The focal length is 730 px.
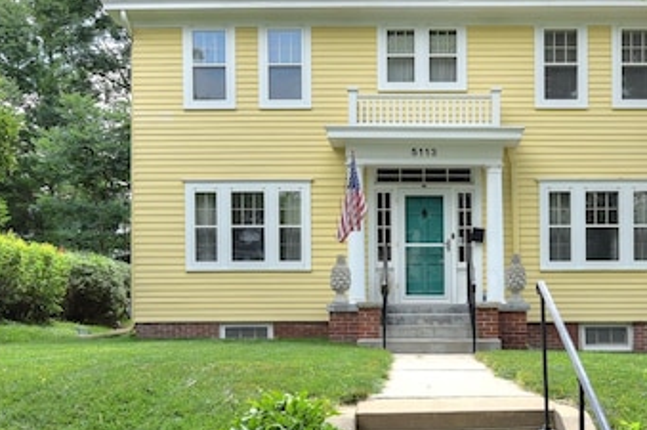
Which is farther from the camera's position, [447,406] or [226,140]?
[226,140]

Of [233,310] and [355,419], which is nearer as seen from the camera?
[355,419]

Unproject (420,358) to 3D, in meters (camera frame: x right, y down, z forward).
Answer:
(1.38, 2.02, 10.21)

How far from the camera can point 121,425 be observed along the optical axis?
5444 millimetres

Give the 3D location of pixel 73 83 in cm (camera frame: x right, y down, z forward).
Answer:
(-977, -519, 3018)

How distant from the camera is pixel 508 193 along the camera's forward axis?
1307 cm

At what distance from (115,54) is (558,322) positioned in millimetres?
29277

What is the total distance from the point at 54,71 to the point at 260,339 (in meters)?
20.7

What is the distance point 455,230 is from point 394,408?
769 centimetres

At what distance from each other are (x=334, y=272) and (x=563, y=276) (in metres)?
4.25

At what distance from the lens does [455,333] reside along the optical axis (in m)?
11.7

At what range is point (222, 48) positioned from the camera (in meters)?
13.8

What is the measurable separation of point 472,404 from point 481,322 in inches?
230

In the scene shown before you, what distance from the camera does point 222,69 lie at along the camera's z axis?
13.7 meters

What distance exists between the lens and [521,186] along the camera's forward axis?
13023 millimetres

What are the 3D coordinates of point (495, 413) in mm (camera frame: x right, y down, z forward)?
(1284, 1482, 5341)

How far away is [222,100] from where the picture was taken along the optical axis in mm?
13664

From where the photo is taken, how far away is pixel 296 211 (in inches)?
528

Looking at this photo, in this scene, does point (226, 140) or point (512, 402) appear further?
point (226, 140)

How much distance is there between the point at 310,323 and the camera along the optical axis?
13213 mm

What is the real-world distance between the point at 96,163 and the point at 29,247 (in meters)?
8.03
